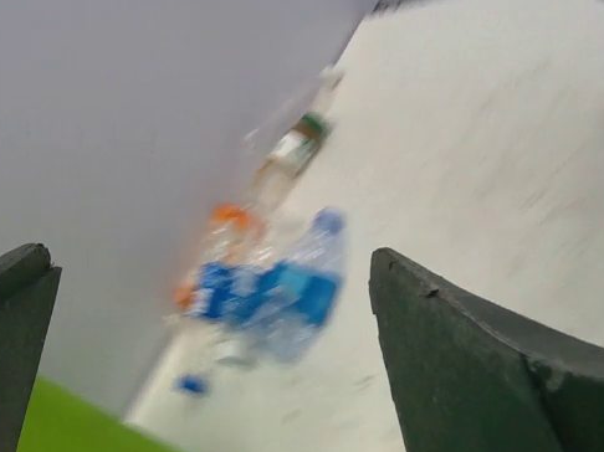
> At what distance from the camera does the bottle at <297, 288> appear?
about 25.1 inches
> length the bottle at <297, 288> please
about 7.0 inches
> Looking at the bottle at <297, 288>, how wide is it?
about 3.3 inches
